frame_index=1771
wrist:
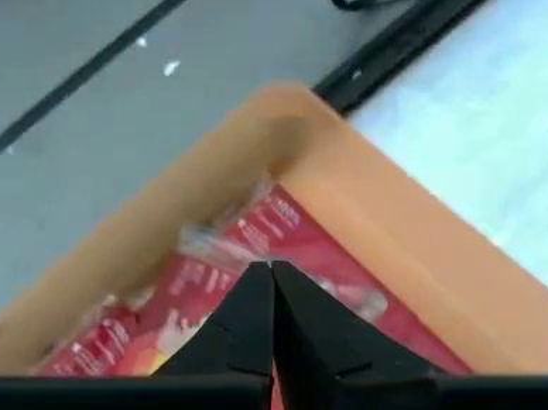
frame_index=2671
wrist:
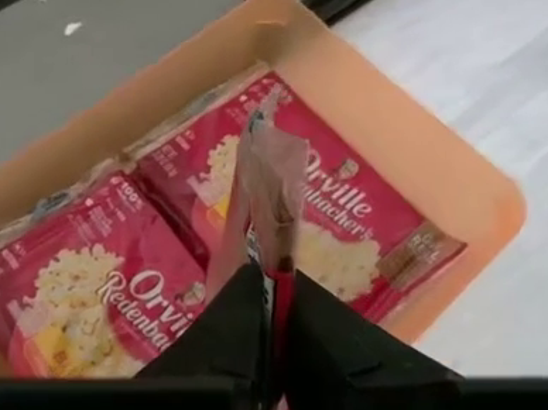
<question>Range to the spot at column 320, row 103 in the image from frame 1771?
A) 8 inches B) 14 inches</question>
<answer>A) 8 inches</answer>
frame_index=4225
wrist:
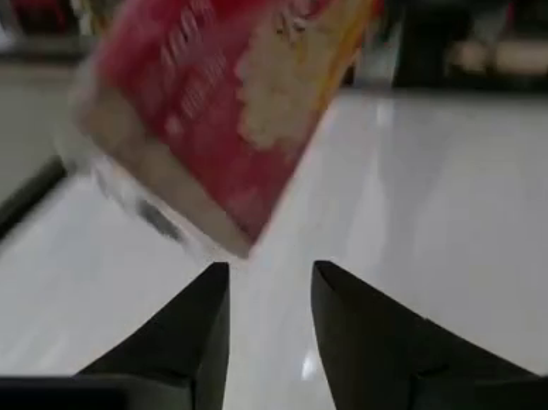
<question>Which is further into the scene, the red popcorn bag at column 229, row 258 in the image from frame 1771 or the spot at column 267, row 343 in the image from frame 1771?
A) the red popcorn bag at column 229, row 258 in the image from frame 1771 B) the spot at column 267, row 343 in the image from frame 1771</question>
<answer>A) the red popcorn bag at column 229, row 258 in the image from frame 1771</answer>
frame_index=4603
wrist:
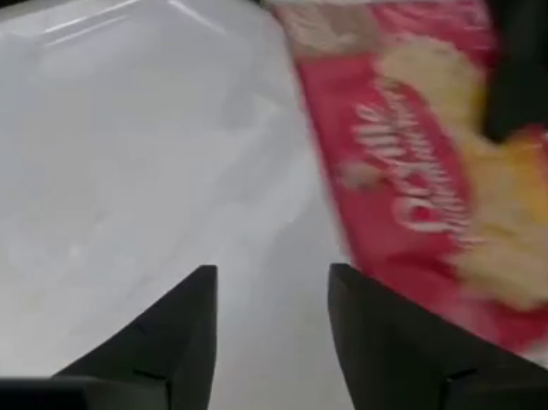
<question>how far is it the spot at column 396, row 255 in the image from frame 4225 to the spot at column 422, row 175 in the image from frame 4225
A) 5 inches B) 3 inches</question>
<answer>A) 5 inches</answer>
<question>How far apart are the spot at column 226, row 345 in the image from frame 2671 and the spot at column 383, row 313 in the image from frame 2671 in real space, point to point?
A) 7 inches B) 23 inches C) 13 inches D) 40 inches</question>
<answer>A) 7 inches</answer>
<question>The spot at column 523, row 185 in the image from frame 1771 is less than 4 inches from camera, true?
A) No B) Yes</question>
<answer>A) No</answer>
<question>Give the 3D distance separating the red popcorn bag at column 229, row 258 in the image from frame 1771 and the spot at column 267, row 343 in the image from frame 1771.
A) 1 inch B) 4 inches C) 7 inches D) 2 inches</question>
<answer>C) 7 inches</answer>
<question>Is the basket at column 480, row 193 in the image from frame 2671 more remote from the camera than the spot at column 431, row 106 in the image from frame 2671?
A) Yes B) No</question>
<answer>B) No</answer>
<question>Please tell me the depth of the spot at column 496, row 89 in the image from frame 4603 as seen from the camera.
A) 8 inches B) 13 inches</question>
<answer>A) 8 inches</answer>
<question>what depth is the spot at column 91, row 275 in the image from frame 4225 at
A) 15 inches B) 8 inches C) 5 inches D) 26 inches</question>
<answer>A) 15 inches</answer>
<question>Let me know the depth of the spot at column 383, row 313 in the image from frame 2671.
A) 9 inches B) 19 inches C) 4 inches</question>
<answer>A) 9 inches</answer>
